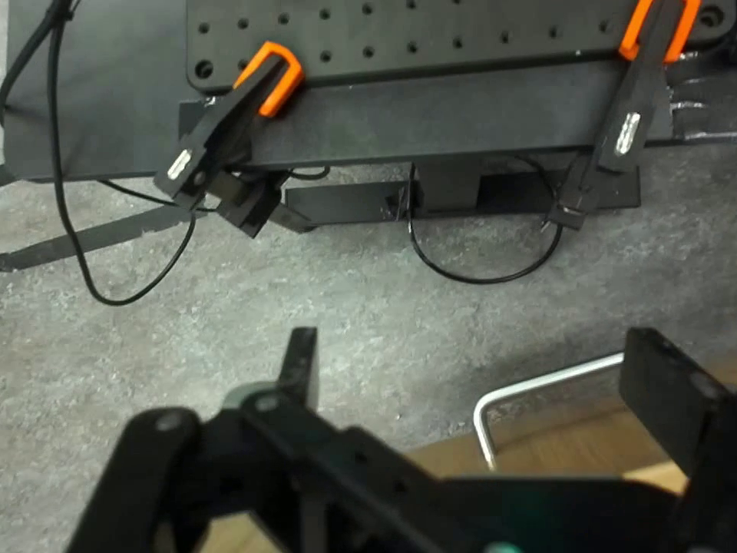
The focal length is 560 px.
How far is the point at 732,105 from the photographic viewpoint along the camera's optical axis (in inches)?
11.68

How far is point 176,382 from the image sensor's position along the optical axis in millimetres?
1165

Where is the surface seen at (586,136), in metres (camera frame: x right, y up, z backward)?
(0.118, 0.076, -0.308)

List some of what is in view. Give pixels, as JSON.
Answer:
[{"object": "handle", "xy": [553, 379]}]

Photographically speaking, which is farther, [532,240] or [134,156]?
[532,240]

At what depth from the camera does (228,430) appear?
0.114 metres

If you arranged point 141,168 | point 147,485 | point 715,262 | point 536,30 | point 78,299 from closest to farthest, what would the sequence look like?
point 147,485
point 536,30
point 141,168
point 715,262
point 78,299

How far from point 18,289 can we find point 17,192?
22.3 cm

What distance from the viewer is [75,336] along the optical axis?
122.1 centimetres

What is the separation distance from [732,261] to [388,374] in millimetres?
624

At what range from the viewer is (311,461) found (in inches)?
3.59

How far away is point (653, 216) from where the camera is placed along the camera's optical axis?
0.995m

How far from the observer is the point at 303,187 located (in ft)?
3.552

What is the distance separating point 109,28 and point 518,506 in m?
0.402

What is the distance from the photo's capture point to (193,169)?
0.316 metres

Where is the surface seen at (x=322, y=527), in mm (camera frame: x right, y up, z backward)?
(-8, -44, -98)

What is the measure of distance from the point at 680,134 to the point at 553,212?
0.298 ft
